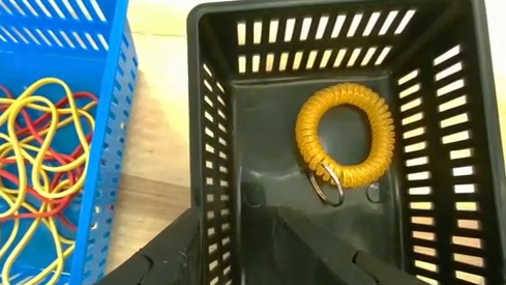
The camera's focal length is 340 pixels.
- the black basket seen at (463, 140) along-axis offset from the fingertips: 3.1 centimeters
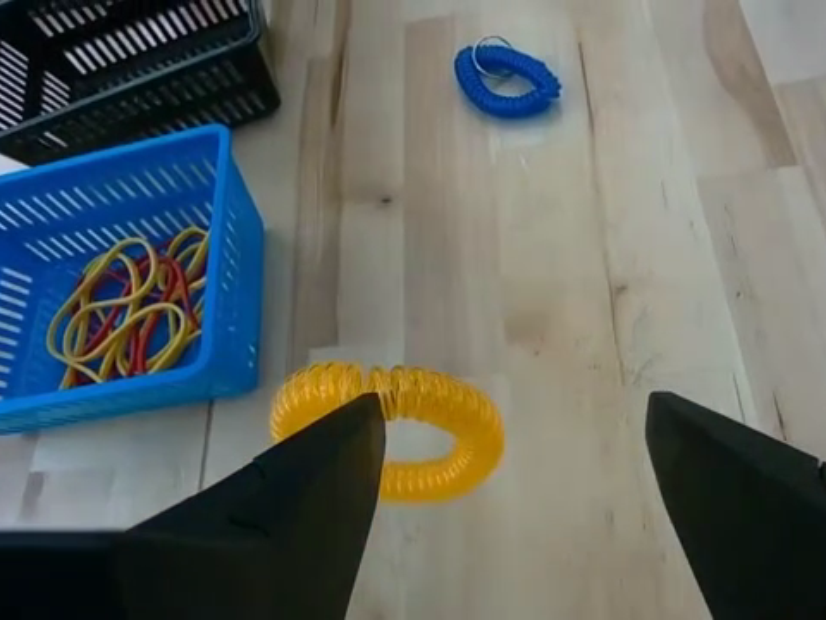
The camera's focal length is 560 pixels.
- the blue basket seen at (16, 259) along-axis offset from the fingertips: 17.0 centimeters
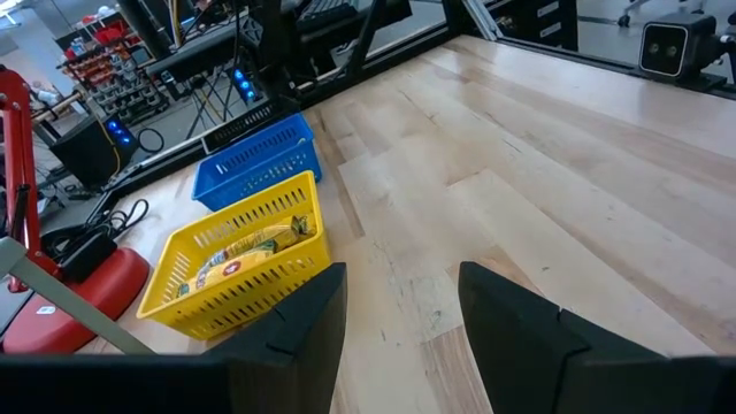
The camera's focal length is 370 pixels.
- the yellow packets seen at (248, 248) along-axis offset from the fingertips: 19.0 centimeters
